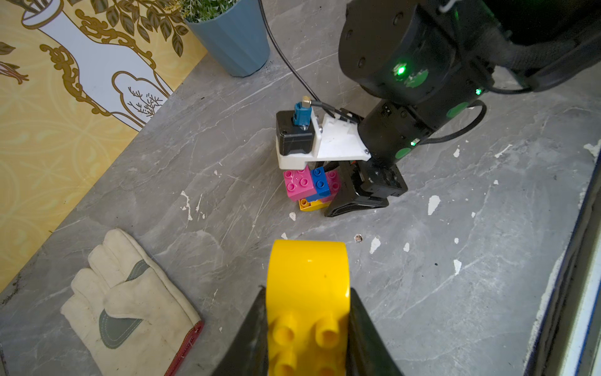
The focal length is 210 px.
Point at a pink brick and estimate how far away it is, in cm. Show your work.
Pixel: (297, 179)
Endpoints: (285, 187), (311, 179)
Span in pixels = √((311 - 285)² + (187 - 179)²) = 27 px
Physical span ≈ 3.1 cm
Depth = focal length · physical span / span in pixels = 210 · 3.1 / 27 = 24.1 cm
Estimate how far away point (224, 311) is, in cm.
28.8
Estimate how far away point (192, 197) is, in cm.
37.2
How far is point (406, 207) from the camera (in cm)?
27.9
